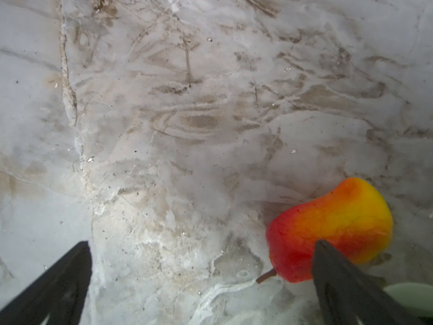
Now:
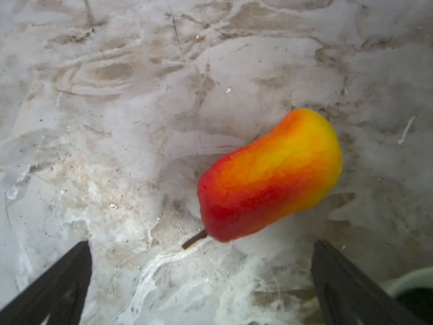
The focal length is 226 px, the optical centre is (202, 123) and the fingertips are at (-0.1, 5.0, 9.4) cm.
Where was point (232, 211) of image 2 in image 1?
[308, 258]
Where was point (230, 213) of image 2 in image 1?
[305, 259]
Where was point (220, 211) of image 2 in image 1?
[296, 256]
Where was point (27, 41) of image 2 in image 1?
[135, 85]
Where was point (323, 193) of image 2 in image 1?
[376, 253]
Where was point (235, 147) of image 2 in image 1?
[295, 199]
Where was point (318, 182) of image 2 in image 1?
[377, 244]
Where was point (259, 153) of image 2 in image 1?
[327, 211]
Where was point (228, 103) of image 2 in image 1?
[292, 161]
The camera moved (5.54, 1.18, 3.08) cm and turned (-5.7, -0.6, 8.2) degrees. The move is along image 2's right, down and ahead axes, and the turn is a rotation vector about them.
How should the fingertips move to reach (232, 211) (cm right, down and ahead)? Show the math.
Match in image 1: (308, 258)
Lens distortion: small
Corrected for the turn = (308, 258) rotated by (5.7, 0.6, -8.2) degrees = (322, 214)
Shift in x = 322 - 232 = 90 px
Pixels from centre = 322 - 202 = 120 px
Depth = (focal length * move right - pixels from centre * move ahead) / shift = (226 * 5.54 - 120 * 3.08) / 90 = (1252.04 - 369.6) / 90 = 882.44 / 90 = 9.8 cm
Right of the camera ~ 1.3 cm
Down from the camera ~ 3.5 cm
Offset = (right, down, depth) - fingertips = (1.3, 3.5, 9.8) - (-0.1, 5.0, 9.4) = (1.4, -1.5, 0.4) cm
Between the fingers? maybe
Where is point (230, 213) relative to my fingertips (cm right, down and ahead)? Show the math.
Match in image 1: (305, 259)
Lens distortion: small
Corrected for the turn = (305, 259) rotated by (5.7, 0.6, -8.2) degrees = (319, 216)
Shift in x = 319 - 230 = 89 px
Pixels from centre = 319 - 202 = 117 px
Depth = (focal length * move right - pixels from centre * move ahead) / shift = (226 * 5.54 - 117 * 3.08) / 89 = (1252.04 - 360.36) / 89 = 891.68 / 89 = 10.0 cm
Right of the camera ~ 1.2 cm
Down from the camera ~ 3.7 cm
Offset = (right, down, depth) - fingertips = (1.2, 3.7, 10.0) - (-0.1, 5.0, 9.4) = (1.3, -1.3, 0.6) cm
Between the fingers? maybe
